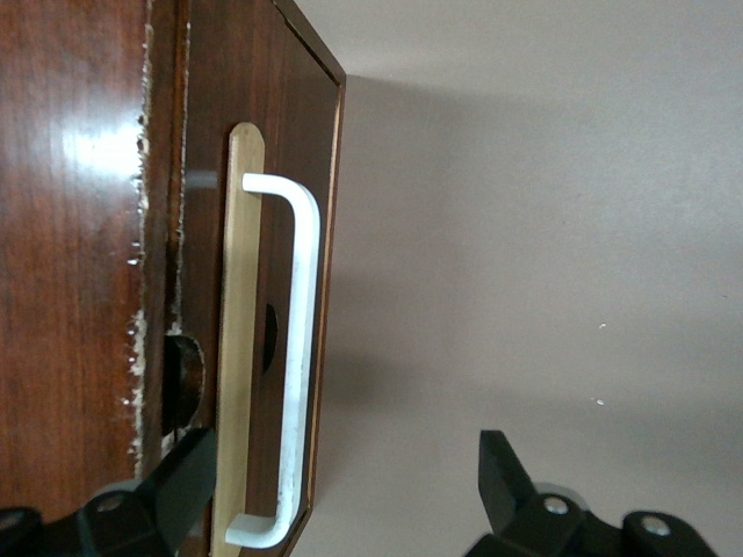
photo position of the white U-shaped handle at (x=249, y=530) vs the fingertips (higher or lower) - Lower
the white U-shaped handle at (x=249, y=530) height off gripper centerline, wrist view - Down 53mm
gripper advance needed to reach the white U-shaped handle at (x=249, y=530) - 33mm
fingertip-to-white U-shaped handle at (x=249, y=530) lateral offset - Left 47mm
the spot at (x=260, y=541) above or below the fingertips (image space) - Below
